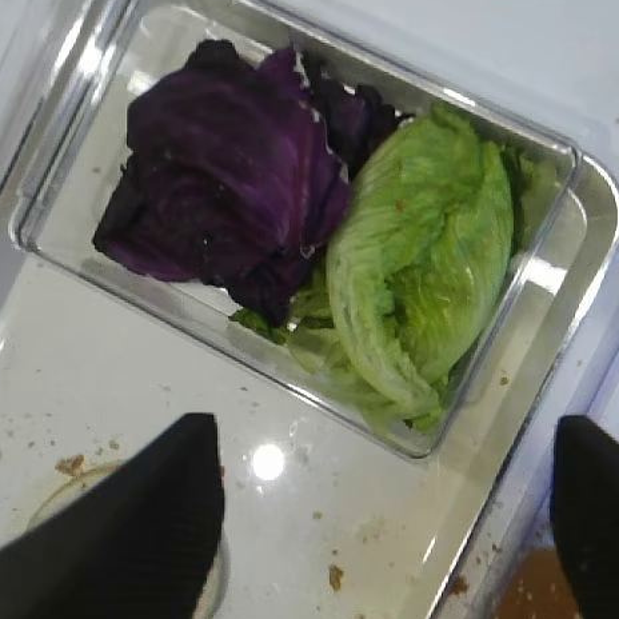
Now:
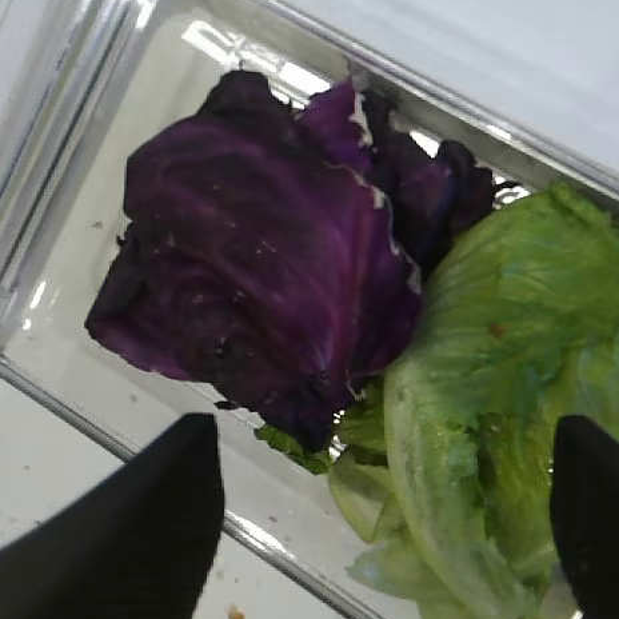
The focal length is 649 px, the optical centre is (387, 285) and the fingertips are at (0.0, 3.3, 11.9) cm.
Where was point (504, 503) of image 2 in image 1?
[414, 334]
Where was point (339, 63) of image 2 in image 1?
[283, 35]
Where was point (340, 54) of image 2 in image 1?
[284, 25]
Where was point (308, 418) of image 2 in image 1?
[271, 298]
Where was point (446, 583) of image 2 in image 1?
[376, 387]
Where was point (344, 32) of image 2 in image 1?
[286, 11]
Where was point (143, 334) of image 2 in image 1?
[139, 248]
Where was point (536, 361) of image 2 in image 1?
[427, 223]
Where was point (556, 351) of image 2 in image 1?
[440, 216]
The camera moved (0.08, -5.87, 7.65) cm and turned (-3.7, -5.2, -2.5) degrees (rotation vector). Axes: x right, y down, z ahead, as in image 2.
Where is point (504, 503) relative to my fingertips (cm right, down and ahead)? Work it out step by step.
In image 1: (414, 334)
Lens distortion: small
Without the rotation = (414, 334) rotated by (3.7, 5.2, 2.5) degrees = (472, 295)
Parallax in y = 295 − 503 = -208 px
Pixels from centre = 295 − 285 = 10 px
Depth = (focal length × move down − pixels from centre × move ahead) / parallax = (649 × (-5.87) − 10 × 7.65) / (-208) = (-3809.63 − 76.5) / (-208) = -3886.13 / (-208) = 18.7 cm
Right of the camera = (x − centre x) × depth / focal length = (504 − 387) × 18.7 / 649 = 3.4 cm
Down from the camera = (y − centre y) × depth / focal length = (503 − 285) × 18.7 / 649 = 6.3 cm
From the fingertips = (right, down, depth) − fingertips = (3.4, 6.3, 18.7) − (0.0, 3.3, 11.9) = (3.4, 3.0, 6.8) cm
Would the fingertips close on that exact spot? no
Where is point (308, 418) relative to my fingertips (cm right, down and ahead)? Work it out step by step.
In image 1: (271, 298)
Lens distortion: small
Without the rotation = (271, 298) rotated by (3.7, 5.2, 2.5) degrees = (331, 252)
Parallax in y = 252 − 418 = -166 px
Pixels from centre = 252 − 285 = -33 px
Depth = (focal length × move down − pixels from centre × move ahead) / parallax = (649 × (-5.87) − (-33) × 7.65) / (-166) = (-3809.63 − (-252.45)) / (-166) = -3557.18 / (-166) = 21.4 cm
Right of the camera = (x − centre x) × depth / focal length = (308 − 387) × 21.4 / 649 = -2.6 cm
Down from the camera = (y − centre y) × depth / focal length = (418 − 285) × 21.4 / 649 = 4.4 cm
From the fingertips = (right, down, depth) − fingertips = (-2.6, 4.4, 21.4) − (0.0, 3.3, 11.9) = (-2.6, 1.1, 9.5) cm
Would the fingertips close on that exact spot? no
